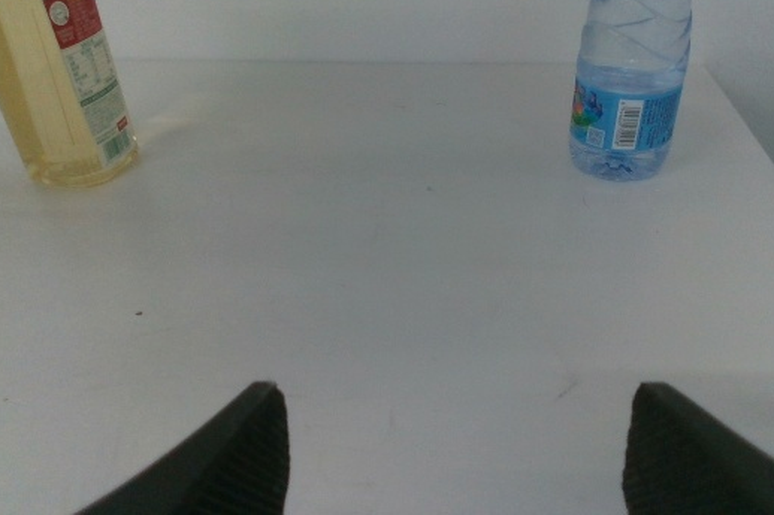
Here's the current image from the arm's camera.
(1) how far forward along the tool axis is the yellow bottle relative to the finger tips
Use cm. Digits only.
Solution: 31.1
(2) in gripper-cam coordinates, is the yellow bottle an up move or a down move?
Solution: up
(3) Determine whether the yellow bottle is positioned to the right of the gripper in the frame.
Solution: no
